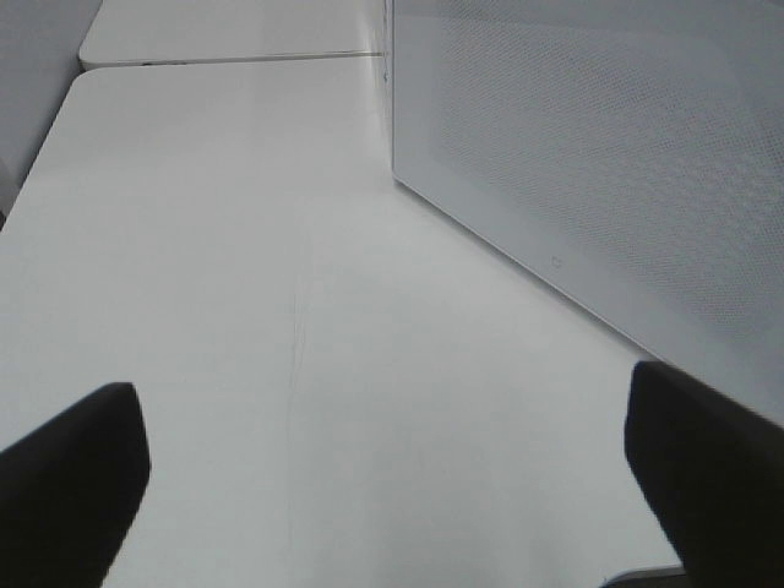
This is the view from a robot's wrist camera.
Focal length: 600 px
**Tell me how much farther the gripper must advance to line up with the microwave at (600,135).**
0.253 metres

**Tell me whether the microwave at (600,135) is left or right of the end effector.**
right

